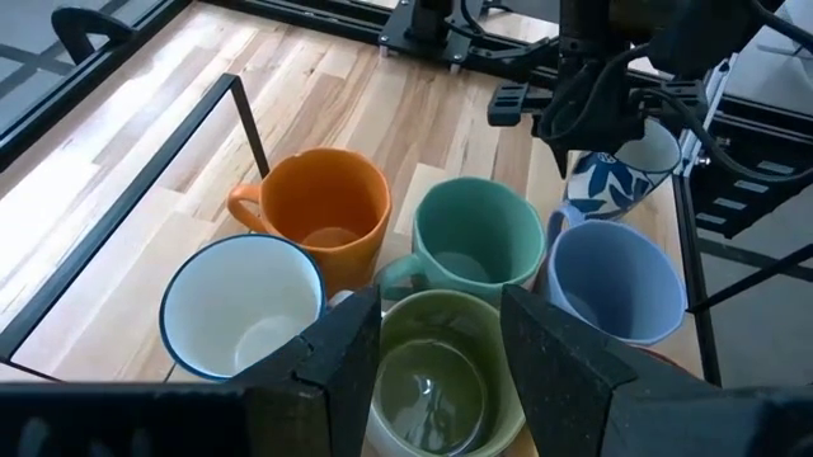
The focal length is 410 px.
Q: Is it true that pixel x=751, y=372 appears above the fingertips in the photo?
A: No
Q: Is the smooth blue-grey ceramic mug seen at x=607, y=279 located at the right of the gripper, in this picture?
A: Yes
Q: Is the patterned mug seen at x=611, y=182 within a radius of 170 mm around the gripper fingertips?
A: No
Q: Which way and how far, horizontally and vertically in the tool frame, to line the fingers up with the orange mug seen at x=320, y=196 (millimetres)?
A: left by 79, down by 27
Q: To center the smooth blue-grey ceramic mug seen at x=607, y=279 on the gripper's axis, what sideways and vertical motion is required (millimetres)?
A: right by 138, down by 83
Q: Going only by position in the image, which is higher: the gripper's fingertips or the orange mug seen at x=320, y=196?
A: The orange mug seen at x=320, y=196
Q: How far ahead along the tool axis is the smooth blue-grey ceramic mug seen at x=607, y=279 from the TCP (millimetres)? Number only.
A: 181
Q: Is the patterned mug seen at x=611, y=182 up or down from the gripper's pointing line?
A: down
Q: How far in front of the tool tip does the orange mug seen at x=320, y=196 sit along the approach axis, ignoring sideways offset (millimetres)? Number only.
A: 211
